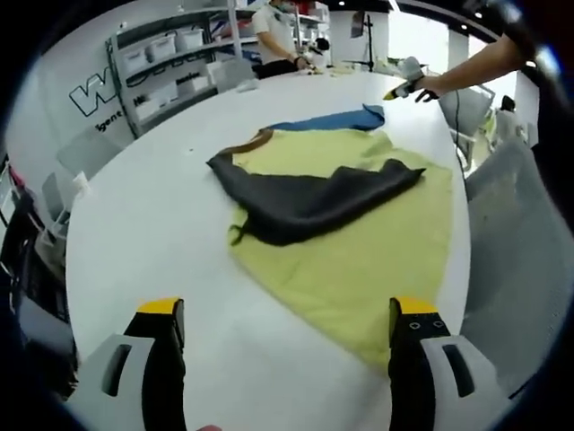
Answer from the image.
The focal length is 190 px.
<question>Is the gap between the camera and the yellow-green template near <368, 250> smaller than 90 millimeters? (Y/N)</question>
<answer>N</answer>
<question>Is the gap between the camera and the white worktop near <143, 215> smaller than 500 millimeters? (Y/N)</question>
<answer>Y</answer>
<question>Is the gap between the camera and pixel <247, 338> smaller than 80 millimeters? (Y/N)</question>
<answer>N</answer>
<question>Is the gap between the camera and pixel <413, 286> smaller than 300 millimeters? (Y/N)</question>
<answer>Y</answer>
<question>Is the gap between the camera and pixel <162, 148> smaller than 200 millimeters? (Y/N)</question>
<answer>N</answer>
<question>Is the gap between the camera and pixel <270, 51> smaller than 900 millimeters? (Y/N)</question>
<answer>N</answer>
